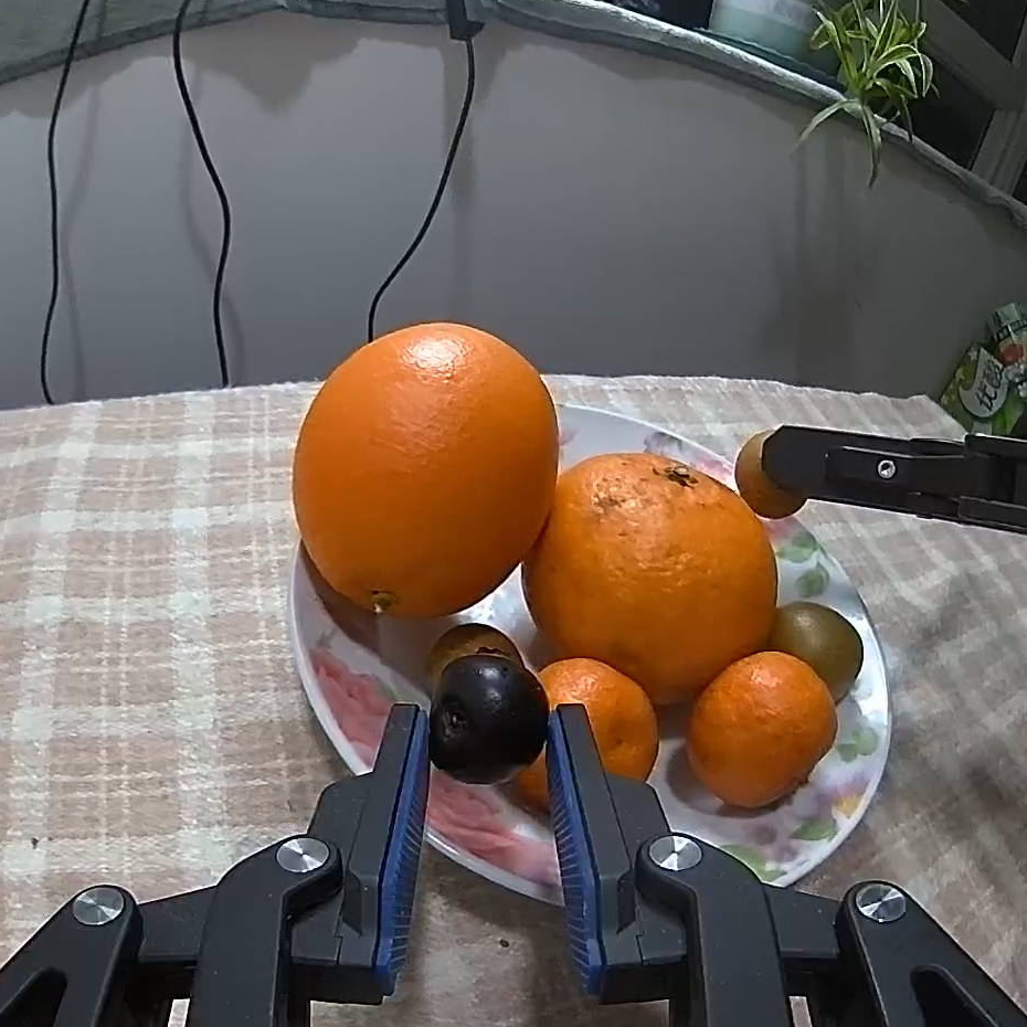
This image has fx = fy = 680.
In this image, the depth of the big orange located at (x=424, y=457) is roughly six inches.
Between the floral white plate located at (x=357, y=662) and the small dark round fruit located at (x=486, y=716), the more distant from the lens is the floral white plate.
